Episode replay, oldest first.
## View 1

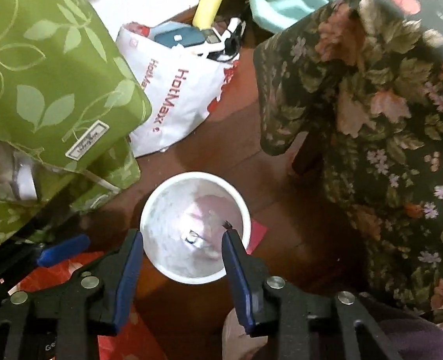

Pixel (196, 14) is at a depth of 0.63 m.
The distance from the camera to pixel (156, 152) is 0.63 m.
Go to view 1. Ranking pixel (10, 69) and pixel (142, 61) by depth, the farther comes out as pixel (142, 61).
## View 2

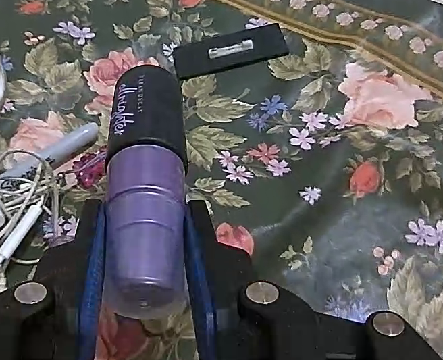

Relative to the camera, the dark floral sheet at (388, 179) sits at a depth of 0.22 m.
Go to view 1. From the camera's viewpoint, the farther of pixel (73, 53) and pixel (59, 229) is pixel (59, 229).
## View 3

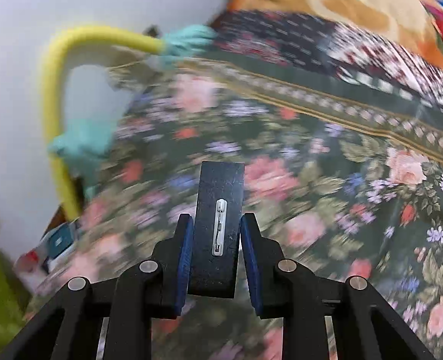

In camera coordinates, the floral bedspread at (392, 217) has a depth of 0.20 m.
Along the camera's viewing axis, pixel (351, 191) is 0.23 m out.
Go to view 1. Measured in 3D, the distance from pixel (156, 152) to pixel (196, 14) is 0.46 m.
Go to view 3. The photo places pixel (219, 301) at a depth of 0.20 m.
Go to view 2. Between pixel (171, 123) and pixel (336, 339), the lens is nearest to pixel (336, 339).
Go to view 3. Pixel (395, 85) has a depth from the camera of 0.22 m.
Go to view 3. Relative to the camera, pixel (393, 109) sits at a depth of 0.23 m.
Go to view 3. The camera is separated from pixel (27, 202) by 0.65 m.
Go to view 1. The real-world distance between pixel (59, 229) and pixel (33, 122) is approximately 0.60 m.
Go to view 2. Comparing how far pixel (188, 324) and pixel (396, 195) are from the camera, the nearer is pixel (188, 324).
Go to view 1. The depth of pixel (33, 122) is 0.17 m.
